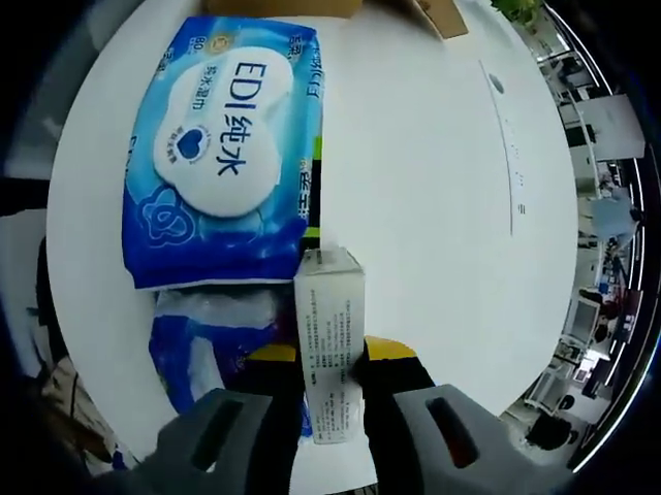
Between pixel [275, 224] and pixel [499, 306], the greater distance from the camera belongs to pixel [499, 306].
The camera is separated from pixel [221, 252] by 10 centimetres.
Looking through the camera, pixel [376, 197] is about 16 centimetres away.
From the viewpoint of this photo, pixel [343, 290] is 9 centimetres away.
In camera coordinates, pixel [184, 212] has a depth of 9 centimetres.
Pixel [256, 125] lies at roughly 10 centimetres from the camera.
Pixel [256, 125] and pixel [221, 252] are 7 centimetres apart.
